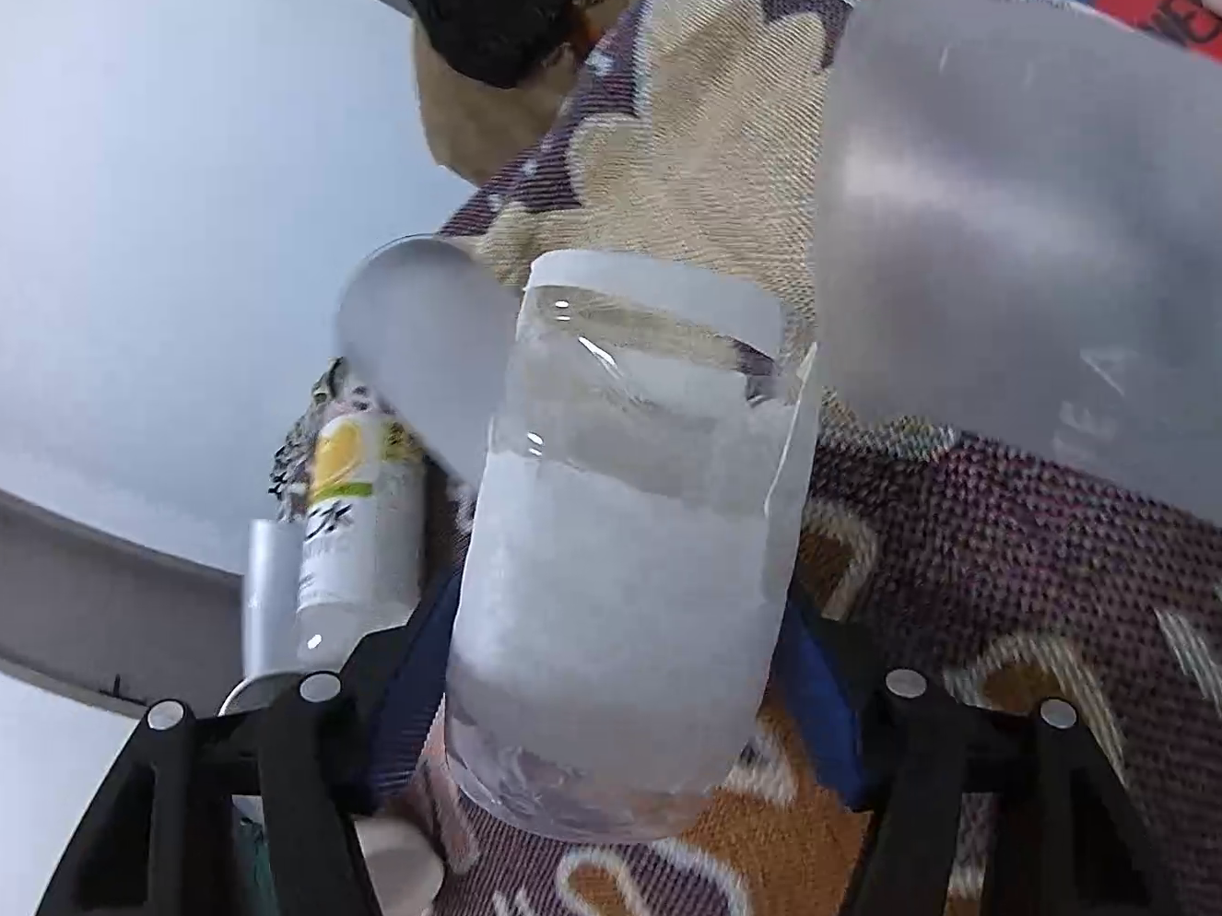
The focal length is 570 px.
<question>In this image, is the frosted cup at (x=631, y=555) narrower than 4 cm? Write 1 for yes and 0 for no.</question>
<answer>0</answer>
